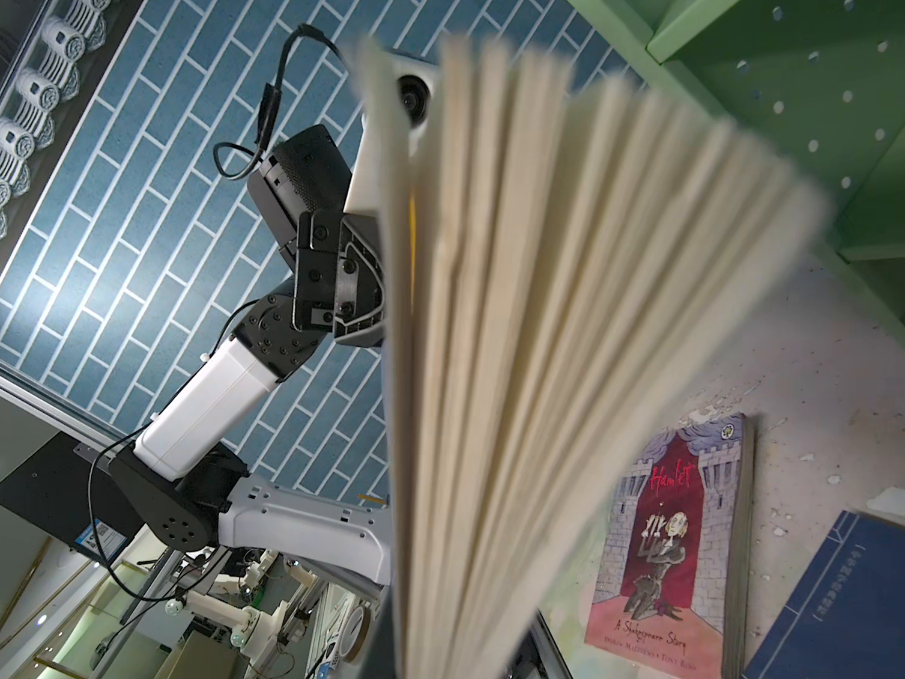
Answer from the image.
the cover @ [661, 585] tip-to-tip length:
19.1 centimeters
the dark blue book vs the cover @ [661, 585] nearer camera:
the dark blue book
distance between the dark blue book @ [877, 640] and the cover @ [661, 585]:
12.9 centimeters
